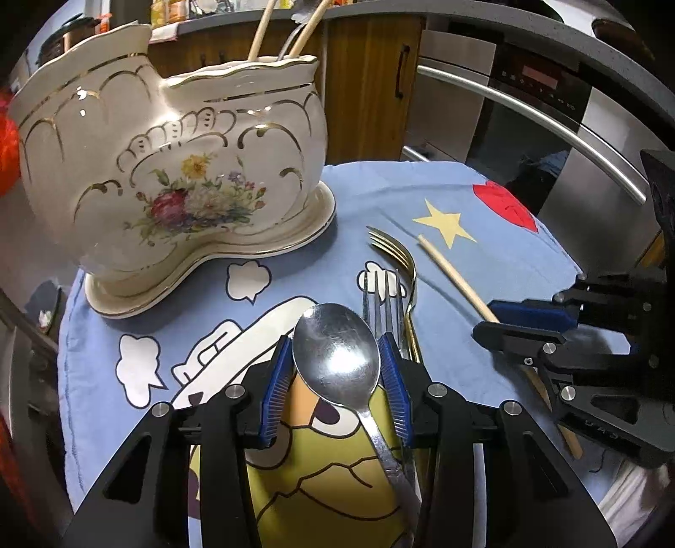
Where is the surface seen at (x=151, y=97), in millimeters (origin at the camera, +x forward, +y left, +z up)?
(68, 80, 77)

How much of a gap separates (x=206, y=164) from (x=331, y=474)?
0.144 metres

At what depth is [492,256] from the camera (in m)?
0.180

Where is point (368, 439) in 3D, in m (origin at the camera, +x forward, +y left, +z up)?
(0.102, -0.014, -0.073)

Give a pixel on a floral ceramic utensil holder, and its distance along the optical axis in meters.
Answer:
[169, 169], 0.086 meters

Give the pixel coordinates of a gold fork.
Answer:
(399, 257)

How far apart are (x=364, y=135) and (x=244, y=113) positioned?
0.770m

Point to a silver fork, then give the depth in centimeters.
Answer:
(386, 291), 15.2 centimeters

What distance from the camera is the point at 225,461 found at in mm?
49

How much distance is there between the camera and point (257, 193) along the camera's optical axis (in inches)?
4.40

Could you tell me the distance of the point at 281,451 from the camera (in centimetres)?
9.6

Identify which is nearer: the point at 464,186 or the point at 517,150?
the point at 464,186

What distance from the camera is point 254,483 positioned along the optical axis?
0.084 metres

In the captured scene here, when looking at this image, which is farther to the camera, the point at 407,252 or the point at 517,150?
the point at 517,150

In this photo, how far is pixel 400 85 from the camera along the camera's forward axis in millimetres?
506

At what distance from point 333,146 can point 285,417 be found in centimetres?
102.0

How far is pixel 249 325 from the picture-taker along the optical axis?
13.5 centimetres

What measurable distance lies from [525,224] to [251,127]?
0.262m

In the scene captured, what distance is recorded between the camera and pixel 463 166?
0.935 feet

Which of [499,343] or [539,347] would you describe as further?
[499,343]

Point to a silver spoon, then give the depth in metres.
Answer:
(336,352), 0.116 metres
